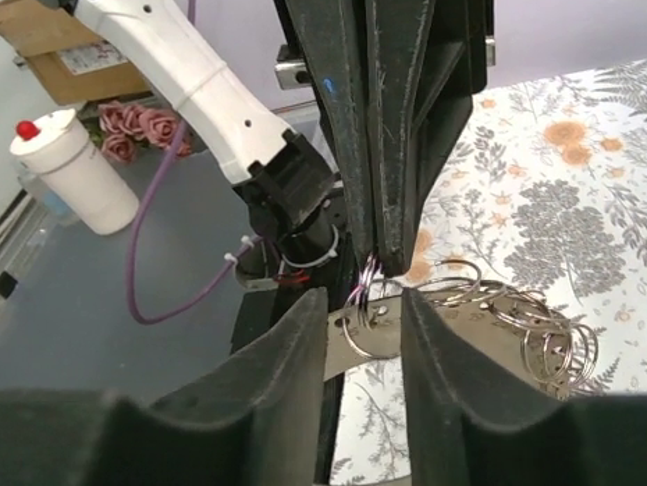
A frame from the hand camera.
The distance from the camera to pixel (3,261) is 33.3 in.
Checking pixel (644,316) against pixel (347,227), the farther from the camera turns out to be pixel (347,227).
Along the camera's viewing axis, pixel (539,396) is 3.0 in out.
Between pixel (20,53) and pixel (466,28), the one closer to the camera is pixel (466,28).
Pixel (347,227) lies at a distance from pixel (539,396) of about 21.8 in.
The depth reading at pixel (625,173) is 21.0 in.
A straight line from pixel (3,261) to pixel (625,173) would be 33.4 in long.
